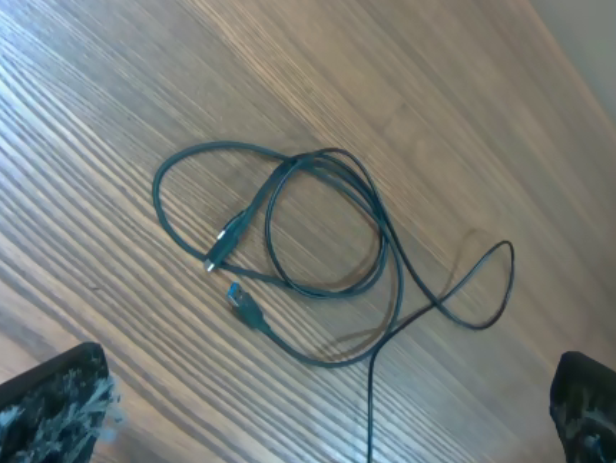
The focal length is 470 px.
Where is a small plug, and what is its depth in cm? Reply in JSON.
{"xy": [245, 307], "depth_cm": 33.9}
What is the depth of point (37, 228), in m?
0.280
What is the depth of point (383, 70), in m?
0.447
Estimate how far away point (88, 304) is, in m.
0.288
